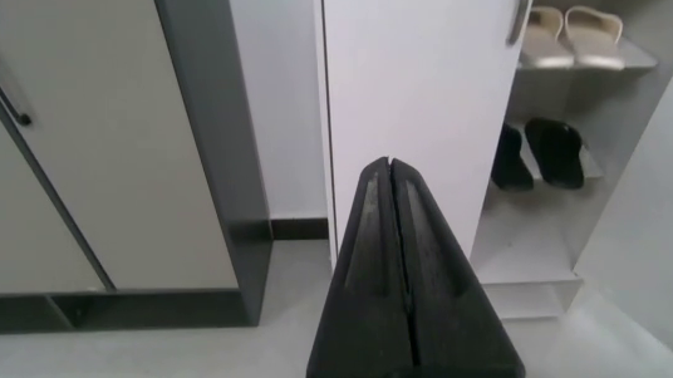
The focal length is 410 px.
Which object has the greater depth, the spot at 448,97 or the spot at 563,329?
spot at 563,329
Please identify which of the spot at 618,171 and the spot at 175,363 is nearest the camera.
spot at 618,171
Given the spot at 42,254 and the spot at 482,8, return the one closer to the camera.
spot at 482,8
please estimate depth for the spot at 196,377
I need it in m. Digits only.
0.801
